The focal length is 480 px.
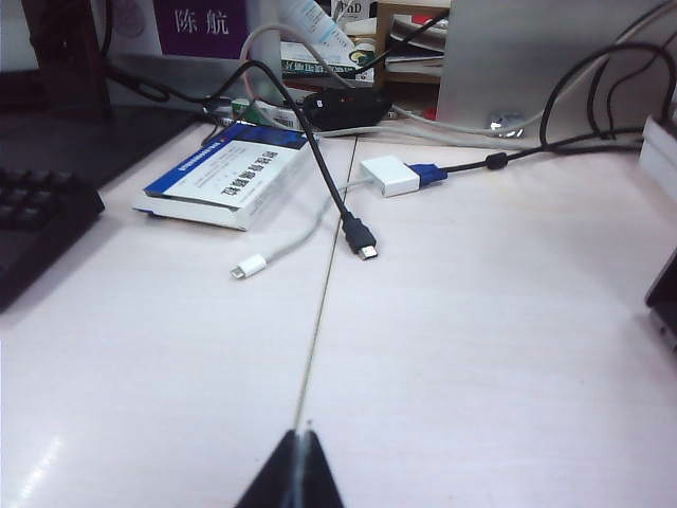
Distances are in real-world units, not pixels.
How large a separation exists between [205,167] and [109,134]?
16.7 centimetres

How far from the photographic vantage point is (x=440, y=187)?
19.06 inches

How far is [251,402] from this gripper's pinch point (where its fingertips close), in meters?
0.177

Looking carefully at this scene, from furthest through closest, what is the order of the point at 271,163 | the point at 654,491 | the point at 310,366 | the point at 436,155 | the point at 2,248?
the point at 436,155
the point at 271,163
the point at 2,248
the point at 310,366
the point at 654,491

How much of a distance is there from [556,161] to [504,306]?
0.937 feet

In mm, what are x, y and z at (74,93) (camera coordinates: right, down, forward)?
(-318, -188, 562)

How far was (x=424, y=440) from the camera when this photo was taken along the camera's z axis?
0.245 metres

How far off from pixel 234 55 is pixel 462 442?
519mm

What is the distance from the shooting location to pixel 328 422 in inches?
9.92

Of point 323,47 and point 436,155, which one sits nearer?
point 436,155

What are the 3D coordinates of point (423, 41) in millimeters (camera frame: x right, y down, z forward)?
(99, -277, 626)

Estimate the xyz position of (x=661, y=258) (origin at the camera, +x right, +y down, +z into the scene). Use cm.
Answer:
(25.4, 0.3, 39.0)

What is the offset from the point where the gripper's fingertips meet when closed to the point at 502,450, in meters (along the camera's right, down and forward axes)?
(0.087, 0.060, 0.147)

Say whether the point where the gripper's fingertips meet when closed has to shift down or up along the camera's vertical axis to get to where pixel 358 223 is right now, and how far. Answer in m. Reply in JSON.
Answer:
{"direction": "up", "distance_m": 0.064}

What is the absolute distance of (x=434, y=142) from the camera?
586 millimetres

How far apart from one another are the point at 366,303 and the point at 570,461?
0.152 metres

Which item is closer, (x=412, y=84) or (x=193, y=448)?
(x=193, y=448)

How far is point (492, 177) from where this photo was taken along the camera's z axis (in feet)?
1.671

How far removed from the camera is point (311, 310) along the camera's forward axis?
12.78 inches

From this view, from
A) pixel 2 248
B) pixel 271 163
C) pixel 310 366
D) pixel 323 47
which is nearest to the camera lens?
pixel 310 366

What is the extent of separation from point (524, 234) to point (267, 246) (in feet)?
0.718

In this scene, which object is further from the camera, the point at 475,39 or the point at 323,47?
the point at 323,47

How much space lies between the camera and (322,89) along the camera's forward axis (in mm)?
635

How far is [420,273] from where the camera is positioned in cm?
36.3

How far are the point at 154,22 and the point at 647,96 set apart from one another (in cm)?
58.4

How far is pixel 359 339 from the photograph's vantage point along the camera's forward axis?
0.994 ft

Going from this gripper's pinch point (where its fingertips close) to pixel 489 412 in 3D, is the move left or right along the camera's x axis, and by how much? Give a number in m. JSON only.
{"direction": "right", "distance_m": 0.086}
